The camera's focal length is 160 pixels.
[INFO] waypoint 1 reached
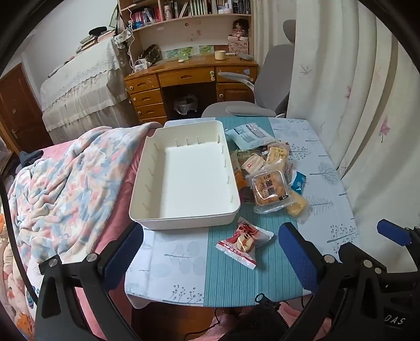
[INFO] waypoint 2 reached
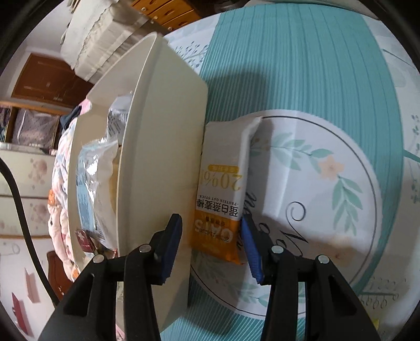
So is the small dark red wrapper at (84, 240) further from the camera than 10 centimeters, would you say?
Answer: yes
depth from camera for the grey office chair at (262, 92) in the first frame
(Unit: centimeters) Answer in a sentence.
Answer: Its depth is about 84.9 centimeters.
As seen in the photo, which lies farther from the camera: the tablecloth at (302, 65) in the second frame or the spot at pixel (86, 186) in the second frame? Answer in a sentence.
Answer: I'd go with the spot at pixel (86, 186) in the second frame.
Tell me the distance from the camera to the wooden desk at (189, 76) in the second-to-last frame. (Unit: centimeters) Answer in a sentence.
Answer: It's about 118.5 centimeters away.
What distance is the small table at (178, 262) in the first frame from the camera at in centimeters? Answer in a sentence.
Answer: I'd say 37.5 centimeters.
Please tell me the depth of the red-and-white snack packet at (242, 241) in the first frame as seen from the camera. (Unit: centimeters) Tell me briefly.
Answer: 32.7 centimeters, roughly.
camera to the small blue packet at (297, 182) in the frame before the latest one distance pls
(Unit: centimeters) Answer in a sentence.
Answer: The small blue packet at (297, 182) in the frame before the latest one sits about 45.0 centimeters away.
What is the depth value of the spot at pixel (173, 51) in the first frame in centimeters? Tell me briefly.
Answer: About 135.7 centimeters from the camera.
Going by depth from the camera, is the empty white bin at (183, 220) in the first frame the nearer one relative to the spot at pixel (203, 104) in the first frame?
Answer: yes
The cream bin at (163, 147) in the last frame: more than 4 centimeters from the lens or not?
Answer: yes
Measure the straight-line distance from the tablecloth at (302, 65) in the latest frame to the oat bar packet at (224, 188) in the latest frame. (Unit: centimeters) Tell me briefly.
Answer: Roughly 13.7 centimeters in a straight line.
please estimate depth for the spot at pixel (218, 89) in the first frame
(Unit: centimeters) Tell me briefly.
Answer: 128.2 centimeters or so.
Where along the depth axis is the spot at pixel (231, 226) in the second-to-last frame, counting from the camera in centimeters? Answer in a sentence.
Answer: That's 42.3 centimeters.
